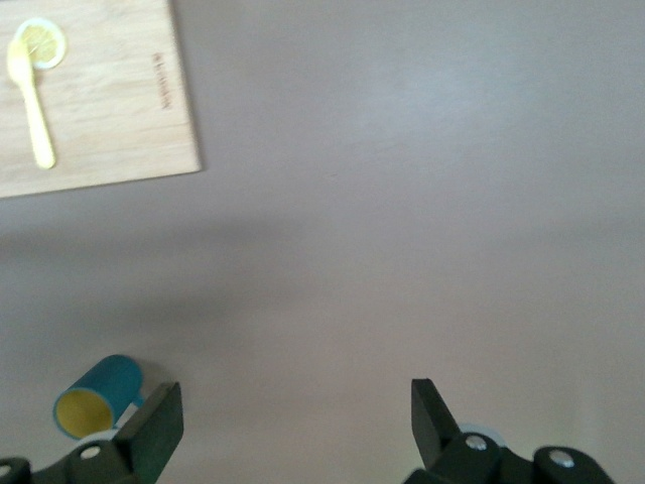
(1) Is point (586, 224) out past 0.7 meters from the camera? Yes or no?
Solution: No.
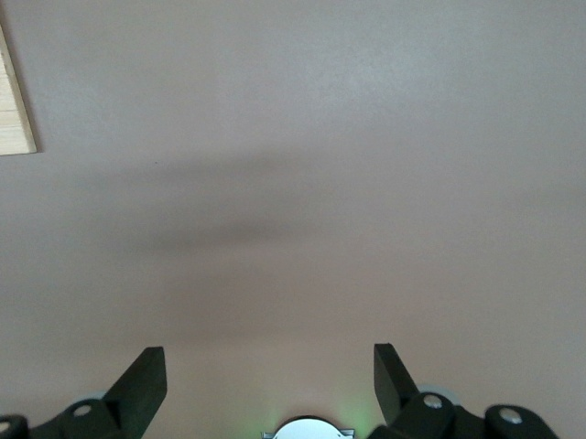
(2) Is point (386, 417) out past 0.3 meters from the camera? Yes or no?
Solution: No.
